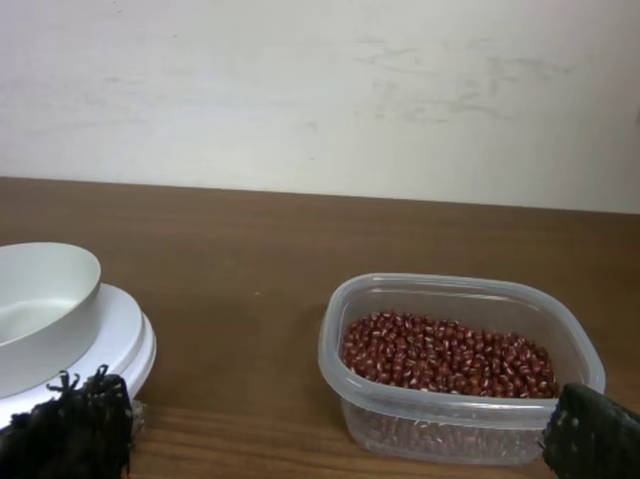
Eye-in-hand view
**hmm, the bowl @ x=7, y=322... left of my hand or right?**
Left.

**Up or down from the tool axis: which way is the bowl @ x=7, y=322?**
Down.

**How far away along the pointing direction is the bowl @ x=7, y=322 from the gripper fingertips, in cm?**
About 18.1 cm.

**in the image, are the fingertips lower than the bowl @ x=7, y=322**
Yes.

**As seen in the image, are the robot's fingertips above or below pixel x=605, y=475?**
Above.

